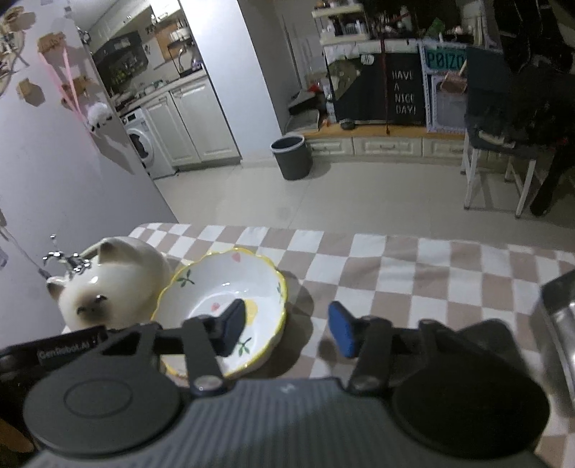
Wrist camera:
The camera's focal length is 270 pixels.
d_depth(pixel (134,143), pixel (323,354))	214 cm
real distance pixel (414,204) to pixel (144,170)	138 cm
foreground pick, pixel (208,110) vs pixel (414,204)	Pixel (414,204)
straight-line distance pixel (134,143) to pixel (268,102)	164 cm
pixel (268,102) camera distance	170 cm
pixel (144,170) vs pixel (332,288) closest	Pixel (332,288)
